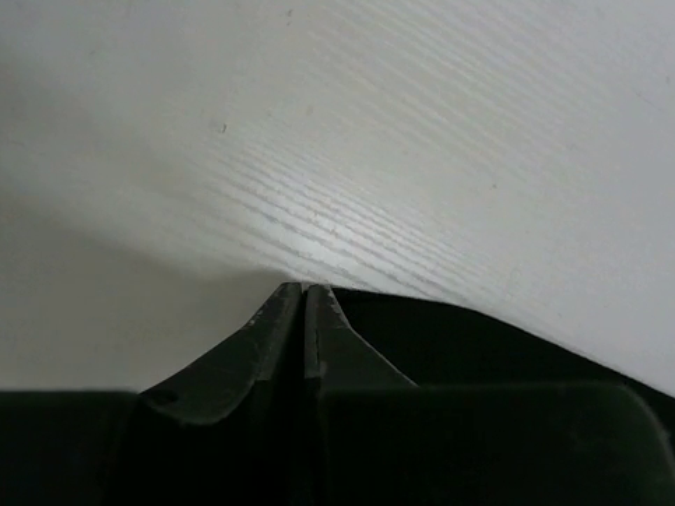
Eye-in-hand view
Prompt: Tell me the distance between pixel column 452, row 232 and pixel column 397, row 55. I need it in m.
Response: 0.058 meters

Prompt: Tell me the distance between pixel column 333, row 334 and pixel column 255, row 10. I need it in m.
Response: 0.094 meters

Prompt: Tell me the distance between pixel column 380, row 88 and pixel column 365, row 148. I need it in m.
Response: 0.019 meters

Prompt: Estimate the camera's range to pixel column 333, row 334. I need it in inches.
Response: 4.1 inches

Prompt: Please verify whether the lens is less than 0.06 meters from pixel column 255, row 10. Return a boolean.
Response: False

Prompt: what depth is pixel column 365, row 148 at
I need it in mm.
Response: 162 millimeters

